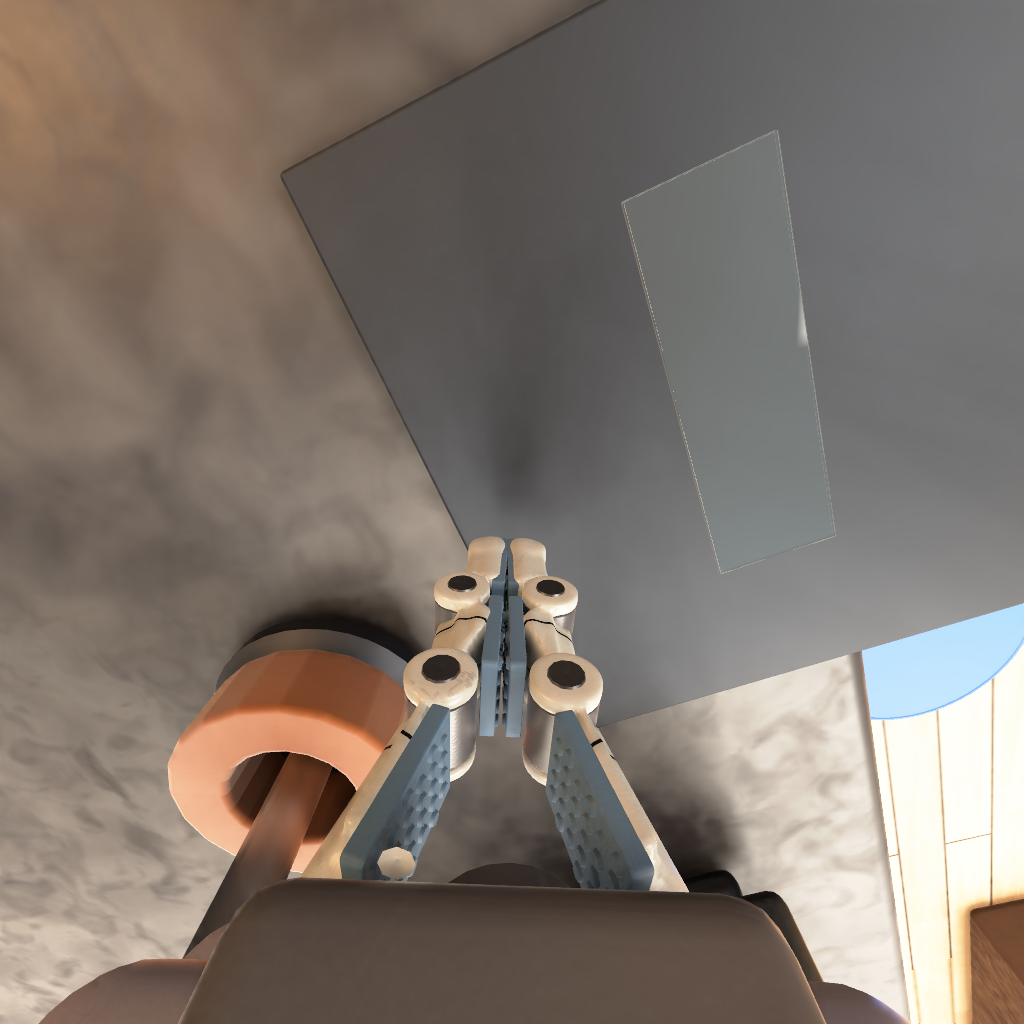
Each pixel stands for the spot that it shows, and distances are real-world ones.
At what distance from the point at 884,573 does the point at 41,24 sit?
34.8 cm

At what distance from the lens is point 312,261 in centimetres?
15.3

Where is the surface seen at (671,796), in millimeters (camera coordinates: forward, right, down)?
(257, 92, 165)

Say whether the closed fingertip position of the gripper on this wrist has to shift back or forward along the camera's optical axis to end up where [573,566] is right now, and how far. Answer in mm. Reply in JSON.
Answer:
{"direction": "forward", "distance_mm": 52}

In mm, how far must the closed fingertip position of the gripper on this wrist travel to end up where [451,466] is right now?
59

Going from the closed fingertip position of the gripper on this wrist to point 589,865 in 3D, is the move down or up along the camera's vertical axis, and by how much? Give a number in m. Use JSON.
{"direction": "down", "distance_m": 0.032}

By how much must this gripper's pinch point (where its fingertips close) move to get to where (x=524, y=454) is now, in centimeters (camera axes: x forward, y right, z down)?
(3.3, 0.7, -4.7)

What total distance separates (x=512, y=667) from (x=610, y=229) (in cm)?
13.6

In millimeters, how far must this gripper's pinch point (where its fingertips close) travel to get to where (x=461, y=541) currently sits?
61

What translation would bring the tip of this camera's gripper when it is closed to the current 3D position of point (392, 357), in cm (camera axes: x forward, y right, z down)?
(2.0, -4.0, -8.0)

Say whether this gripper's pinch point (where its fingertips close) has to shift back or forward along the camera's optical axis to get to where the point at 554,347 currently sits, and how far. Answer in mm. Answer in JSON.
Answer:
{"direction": "forward", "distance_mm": 19}

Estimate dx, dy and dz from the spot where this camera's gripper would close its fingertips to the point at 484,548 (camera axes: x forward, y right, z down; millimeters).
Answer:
(1, -7, -14)

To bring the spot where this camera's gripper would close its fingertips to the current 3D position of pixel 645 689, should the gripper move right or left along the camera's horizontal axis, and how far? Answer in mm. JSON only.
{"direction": "right", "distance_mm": 67}

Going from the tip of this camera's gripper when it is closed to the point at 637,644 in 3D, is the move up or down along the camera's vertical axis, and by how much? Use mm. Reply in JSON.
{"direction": "down", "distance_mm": 36}

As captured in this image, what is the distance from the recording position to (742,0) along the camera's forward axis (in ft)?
0.400

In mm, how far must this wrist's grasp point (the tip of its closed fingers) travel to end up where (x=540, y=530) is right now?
51

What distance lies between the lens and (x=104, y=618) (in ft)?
0.689

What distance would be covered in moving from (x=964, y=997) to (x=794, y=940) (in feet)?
9.545

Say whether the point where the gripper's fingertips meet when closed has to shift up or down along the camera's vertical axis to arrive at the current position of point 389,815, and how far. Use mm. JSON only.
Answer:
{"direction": "down", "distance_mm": 18}

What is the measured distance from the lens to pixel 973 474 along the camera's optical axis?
0.571 ft
